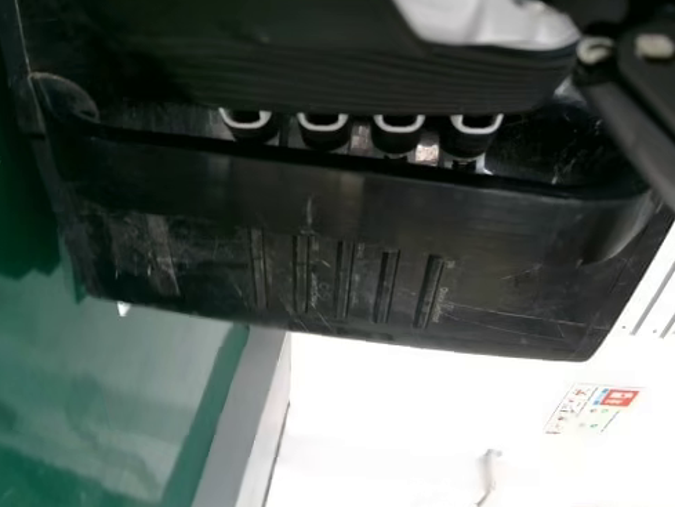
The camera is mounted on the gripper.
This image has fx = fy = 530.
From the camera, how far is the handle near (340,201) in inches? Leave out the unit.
4.7
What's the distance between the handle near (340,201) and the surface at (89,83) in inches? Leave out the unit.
3.3
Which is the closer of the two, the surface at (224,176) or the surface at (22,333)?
surface at (224,176)
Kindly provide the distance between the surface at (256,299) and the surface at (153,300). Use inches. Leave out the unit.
1.8
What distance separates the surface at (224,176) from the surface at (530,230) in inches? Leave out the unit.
2.8
